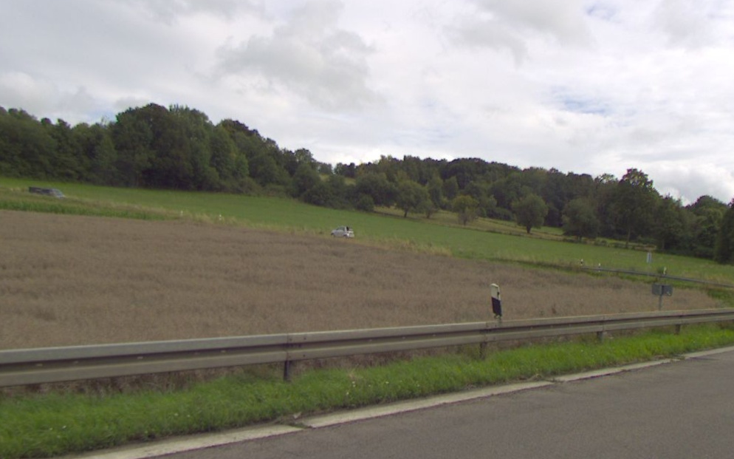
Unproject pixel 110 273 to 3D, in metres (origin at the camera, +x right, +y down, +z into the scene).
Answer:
(-12.17, 1.97, 33.94)

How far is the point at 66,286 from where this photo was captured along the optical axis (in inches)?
1113

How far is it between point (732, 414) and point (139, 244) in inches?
1771

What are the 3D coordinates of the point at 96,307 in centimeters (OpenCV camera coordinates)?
(-840, 234, 2217)

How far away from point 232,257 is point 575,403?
4013 centimetres

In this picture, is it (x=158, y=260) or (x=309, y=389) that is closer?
(x=309, y=389)

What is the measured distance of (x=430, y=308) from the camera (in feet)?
99.4

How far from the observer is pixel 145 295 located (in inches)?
1091

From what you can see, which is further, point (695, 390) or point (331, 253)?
point (331, 253)

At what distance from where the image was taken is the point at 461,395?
915 centimetres

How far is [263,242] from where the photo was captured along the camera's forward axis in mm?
62260

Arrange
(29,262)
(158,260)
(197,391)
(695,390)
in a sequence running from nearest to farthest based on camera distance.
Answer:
(197,391)
(695,390)
(29,262)
(158,260)

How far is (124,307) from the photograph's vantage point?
74.1 feet

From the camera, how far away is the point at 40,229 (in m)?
51.9

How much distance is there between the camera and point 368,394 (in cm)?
839

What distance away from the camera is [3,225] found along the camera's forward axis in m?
52.1

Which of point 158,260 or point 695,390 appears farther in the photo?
point 158,260

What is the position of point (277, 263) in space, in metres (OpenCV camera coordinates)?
(-5.68, 2.06, 45.93)

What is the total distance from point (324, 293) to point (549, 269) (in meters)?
35.0

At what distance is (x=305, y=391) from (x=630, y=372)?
20.4 ft

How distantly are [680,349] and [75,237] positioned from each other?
146ft

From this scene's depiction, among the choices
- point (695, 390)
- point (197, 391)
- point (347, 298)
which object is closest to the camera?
point (197, 391)

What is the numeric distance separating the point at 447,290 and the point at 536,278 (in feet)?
54.2
